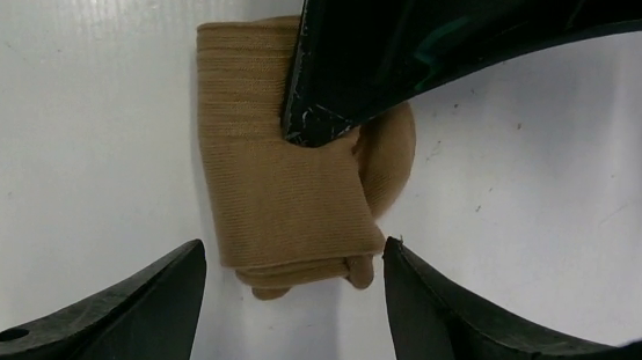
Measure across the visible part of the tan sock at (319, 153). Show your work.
Physical size ~ 7.6 cm
Opposite edges: (204, 164), (414, 145)
Size in pixels = sqrt((414 - 204)**2 + (164 - 145)**2) = 211 px
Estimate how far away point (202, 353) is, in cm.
19.3
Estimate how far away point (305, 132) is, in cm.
14.7
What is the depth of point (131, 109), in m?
0.167
